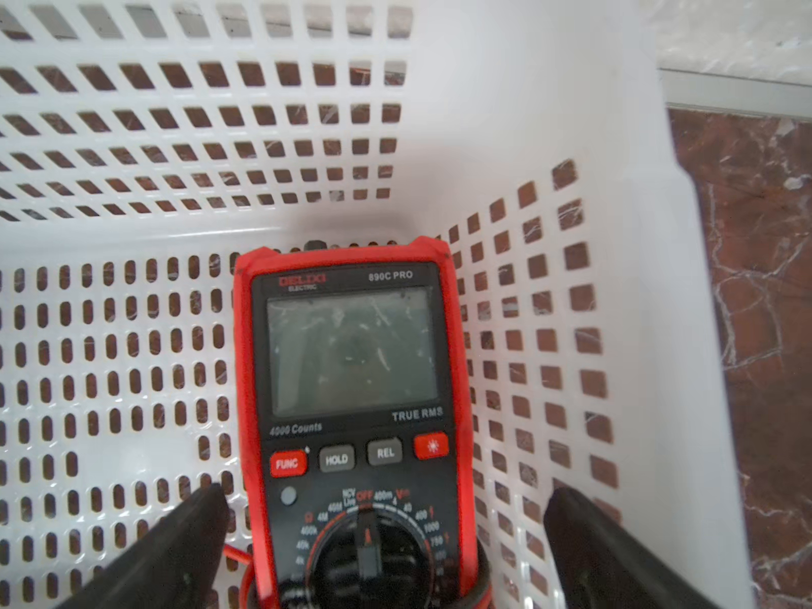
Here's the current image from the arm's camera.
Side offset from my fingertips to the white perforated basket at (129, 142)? Left: 91 mm
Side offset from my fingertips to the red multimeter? Left: 11 mm
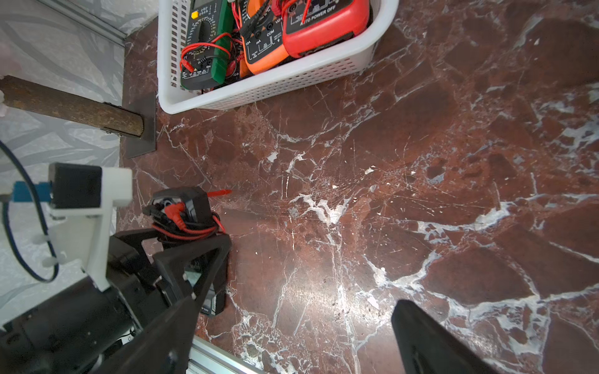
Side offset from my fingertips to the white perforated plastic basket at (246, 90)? Left: 57 mm
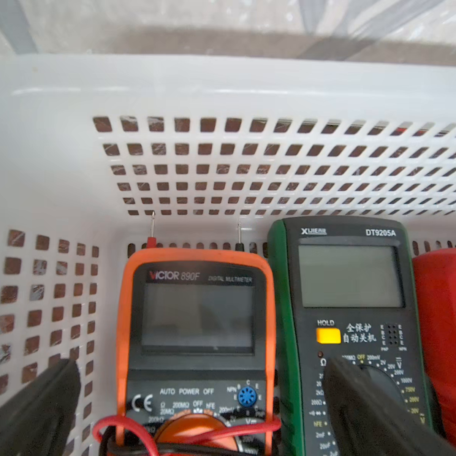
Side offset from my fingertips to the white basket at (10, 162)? Left: 69 mm
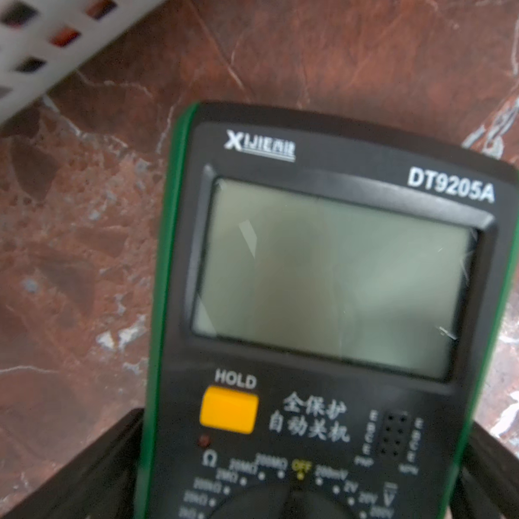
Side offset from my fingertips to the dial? Left: 3 mm
